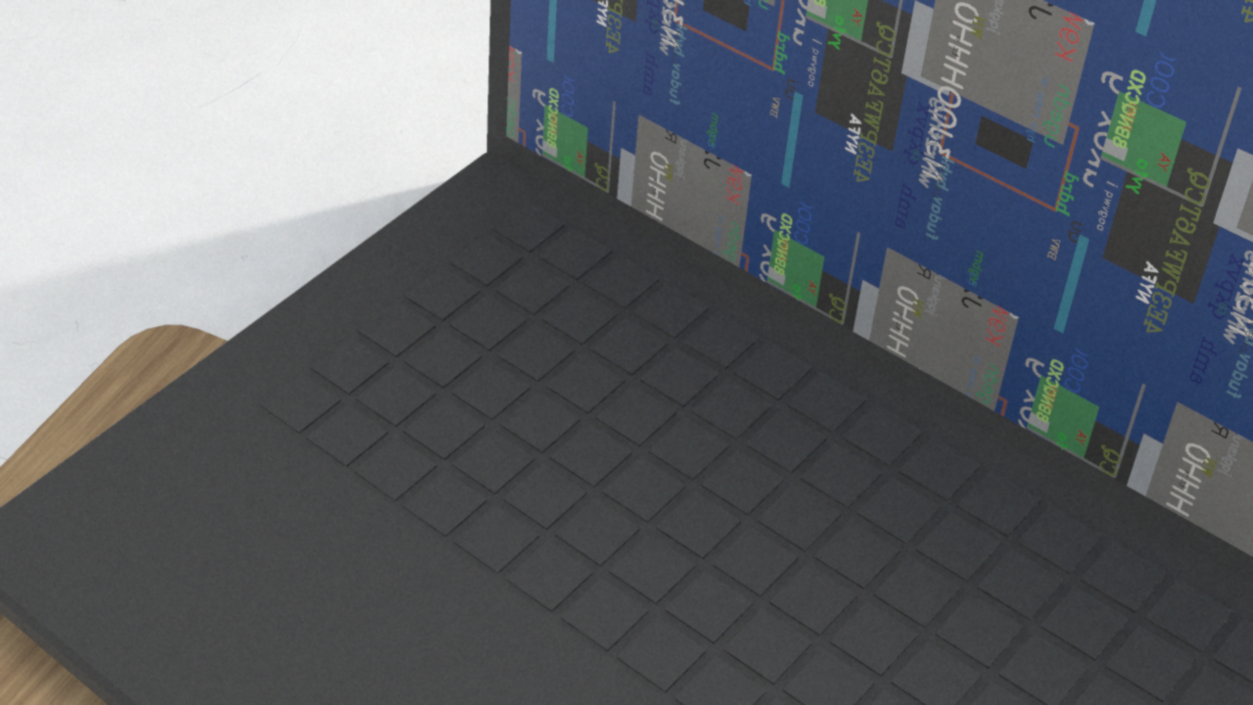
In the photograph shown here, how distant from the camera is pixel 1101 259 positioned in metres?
0.482

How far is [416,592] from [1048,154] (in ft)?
0.640

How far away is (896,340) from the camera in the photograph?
543 mm

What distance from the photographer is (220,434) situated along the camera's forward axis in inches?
21.33

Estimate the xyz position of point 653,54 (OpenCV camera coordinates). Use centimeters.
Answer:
(0.8, -8.5, 55.3)

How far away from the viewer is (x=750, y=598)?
0.499 metres

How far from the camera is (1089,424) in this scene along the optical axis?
1.675 ft

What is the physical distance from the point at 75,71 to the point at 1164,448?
1.297 feet

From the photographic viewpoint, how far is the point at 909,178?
51.2 centimetres

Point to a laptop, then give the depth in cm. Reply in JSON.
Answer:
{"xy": [725, 388], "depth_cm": 54.9}

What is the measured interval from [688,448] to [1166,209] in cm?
14.5

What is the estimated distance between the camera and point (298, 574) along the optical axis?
50.8 cm

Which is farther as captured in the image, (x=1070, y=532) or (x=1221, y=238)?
(x=1070, y=532)

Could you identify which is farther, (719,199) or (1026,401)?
(719,199)

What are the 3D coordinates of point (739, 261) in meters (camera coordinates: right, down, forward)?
(0.033, -0.027, 0.571)

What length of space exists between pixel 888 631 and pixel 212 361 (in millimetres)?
210

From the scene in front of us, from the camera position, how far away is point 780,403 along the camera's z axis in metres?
0.546

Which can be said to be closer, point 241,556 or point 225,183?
point 241,556
